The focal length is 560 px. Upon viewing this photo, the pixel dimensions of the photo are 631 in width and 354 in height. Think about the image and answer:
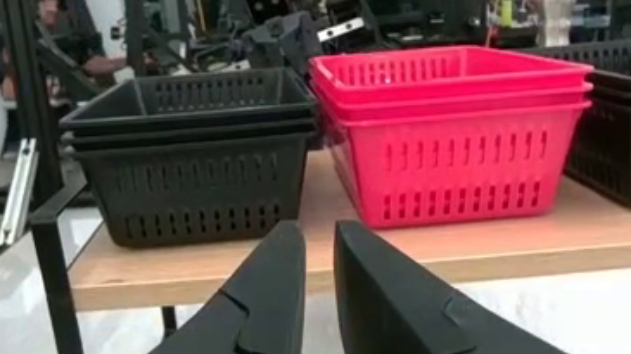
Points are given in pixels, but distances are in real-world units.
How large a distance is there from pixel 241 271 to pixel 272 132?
16.0cm

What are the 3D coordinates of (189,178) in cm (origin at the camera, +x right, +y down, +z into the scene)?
(-5.5, 0.1, 24.7)

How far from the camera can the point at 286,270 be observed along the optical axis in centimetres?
8.4

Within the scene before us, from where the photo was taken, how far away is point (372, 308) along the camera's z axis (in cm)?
8.3

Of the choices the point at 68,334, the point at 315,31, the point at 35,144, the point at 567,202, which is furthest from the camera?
the point at 35,144

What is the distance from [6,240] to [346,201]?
0.531 m

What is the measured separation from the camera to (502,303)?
1.666 ft

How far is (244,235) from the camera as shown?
26.4cm

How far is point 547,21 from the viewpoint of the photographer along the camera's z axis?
0.556 metres

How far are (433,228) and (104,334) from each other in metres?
0.329

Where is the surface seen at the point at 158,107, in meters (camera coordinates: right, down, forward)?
(-0.106, -0.046, 0.381)

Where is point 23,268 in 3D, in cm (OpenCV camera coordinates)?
(-32.1, 10.1, 61.4)

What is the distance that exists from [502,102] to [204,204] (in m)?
0.134

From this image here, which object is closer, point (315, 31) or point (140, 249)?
point (140, 249)

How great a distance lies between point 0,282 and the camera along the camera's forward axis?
0.581m

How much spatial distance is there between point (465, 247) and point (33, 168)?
0.650 m

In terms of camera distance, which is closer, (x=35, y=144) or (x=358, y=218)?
(x=358, y=218)

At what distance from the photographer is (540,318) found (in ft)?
1.573

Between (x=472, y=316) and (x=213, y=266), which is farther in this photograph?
(x=213, y=266)

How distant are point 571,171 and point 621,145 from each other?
0.178ft

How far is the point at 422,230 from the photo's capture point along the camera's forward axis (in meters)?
0.267

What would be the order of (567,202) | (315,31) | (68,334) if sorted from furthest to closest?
(315,31), (567,202), (68,334)

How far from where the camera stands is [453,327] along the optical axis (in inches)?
2.70
